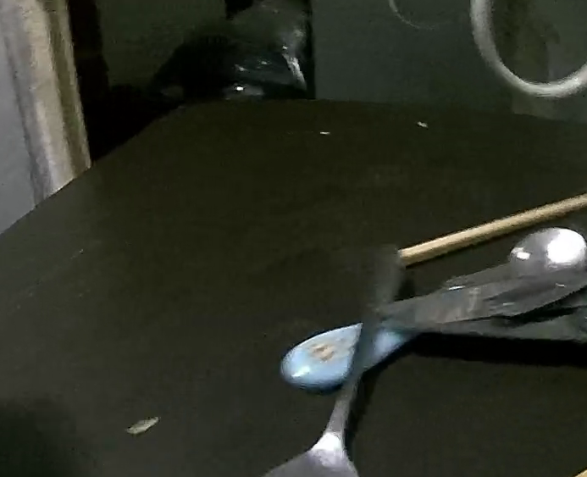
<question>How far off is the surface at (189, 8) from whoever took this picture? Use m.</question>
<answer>1.954 meters.</answer>
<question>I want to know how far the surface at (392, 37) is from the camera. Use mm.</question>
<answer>1105 millimeters.</answer>
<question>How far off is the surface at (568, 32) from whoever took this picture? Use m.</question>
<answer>0.697 meters.</answer>
